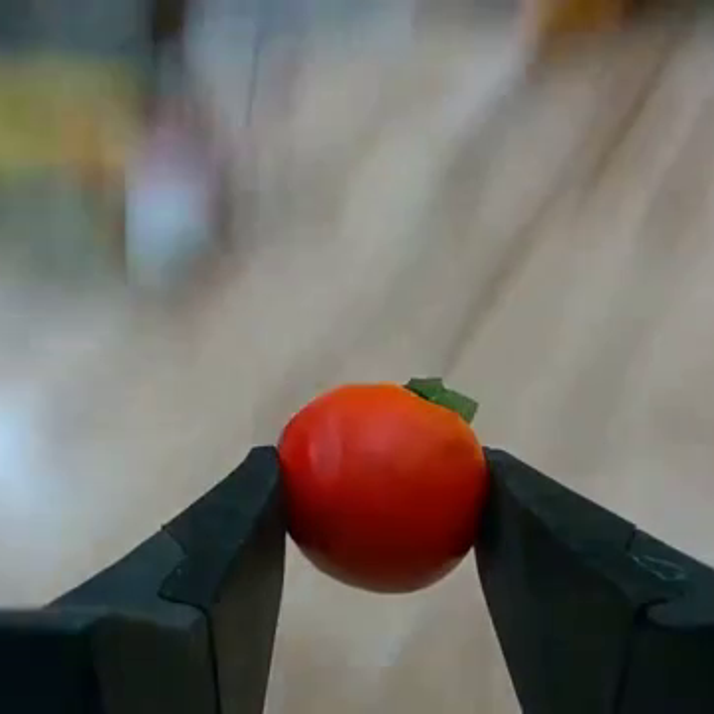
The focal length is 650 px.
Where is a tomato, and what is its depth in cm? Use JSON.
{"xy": [383, 467], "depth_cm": 9.0}
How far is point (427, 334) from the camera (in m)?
0.30
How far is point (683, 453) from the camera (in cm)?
24.3
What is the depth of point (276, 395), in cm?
29.1
